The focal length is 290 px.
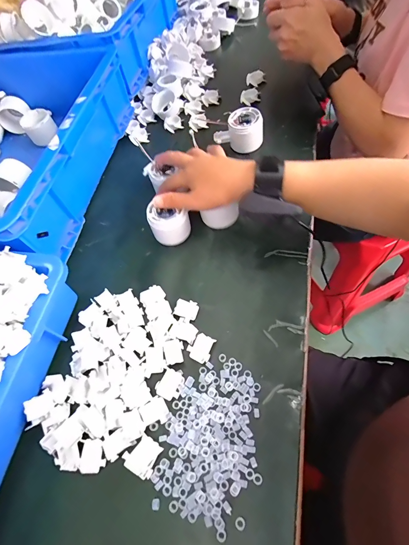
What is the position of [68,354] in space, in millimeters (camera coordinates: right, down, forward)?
(-174, 105, 366)

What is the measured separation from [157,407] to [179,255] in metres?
0.21

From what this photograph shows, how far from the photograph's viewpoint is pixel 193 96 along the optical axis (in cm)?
59.6

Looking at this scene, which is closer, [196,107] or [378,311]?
[196,107]

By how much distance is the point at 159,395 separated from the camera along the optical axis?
0.33 metres

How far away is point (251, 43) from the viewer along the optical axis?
2.253ft

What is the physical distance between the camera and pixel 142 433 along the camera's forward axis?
311 millimetres

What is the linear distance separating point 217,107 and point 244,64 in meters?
0.17

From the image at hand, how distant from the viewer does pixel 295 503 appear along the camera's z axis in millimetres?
274

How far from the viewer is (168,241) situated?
41.6cm

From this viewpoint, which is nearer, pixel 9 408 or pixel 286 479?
pixel 286 479

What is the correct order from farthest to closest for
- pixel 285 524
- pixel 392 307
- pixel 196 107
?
1. pixel 392 307
2. pixel 196 107
3. pixel 285 524

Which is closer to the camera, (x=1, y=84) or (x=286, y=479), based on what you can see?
(x=286, y=479)

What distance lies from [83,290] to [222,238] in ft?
0.71

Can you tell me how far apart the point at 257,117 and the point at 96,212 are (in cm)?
31.6

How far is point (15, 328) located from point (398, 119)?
0.57m

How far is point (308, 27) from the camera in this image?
1.511 feet

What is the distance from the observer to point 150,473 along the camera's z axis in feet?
0.97

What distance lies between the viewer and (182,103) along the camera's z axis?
23.22 inches

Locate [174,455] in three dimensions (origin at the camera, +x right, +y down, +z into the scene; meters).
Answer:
(-0.032, 0.196, 0.305)

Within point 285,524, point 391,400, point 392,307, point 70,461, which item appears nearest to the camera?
point 285,524

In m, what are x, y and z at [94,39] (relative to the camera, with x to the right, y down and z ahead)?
(-0.200, -0.423, 0.518)

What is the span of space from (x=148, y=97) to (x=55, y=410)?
0.61 m
